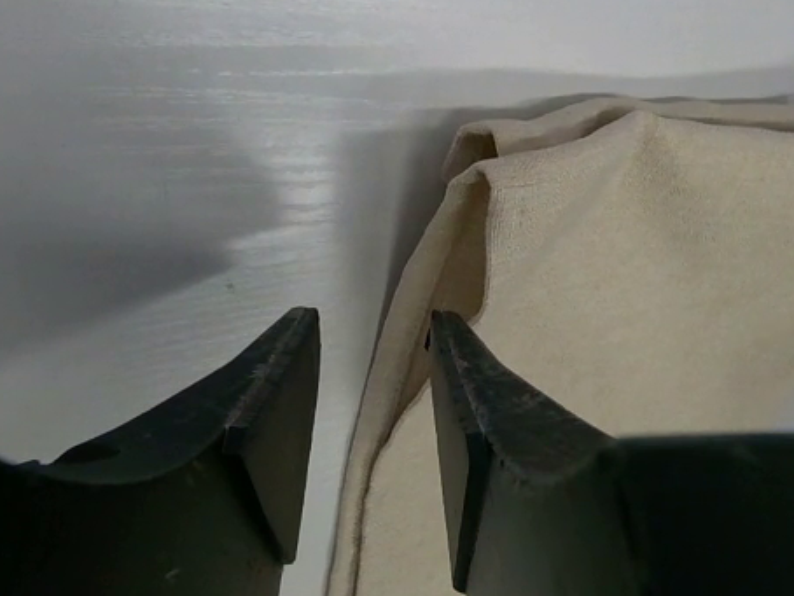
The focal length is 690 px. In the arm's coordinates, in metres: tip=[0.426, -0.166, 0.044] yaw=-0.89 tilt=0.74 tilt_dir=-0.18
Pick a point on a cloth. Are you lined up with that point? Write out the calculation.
Cloth: at (665, 261)
Spot straight below the gripper: (306, 268)
Error right in the image ≈ 0.136 m
Error up in the image ≈ -0.033 m
Image right, in the arm's axes = (cos(yaw), sin(yaw)) = (cos(-0.89), sin(-0.89)) = (0.629, -0.777)
Image up, in the arm's axes = (-sin(yaw), cos(yaw)) = (0.777, 0.629)
Move = error right × image right + error up × image up = 0.136 × (0.629, -0.777) + (-0.033) × (0.777, 0.629) = (0.060, -0.126) m
Target = tip + move = (0.426, -0.166) + (0.060, -0.126) = (0.486, -0.292) m
Distance to move = √(0.060² + (-0.126)²) = 0.140 m
Lined up (within 0.02 m)? 0.140 ≥ 0.02, so no
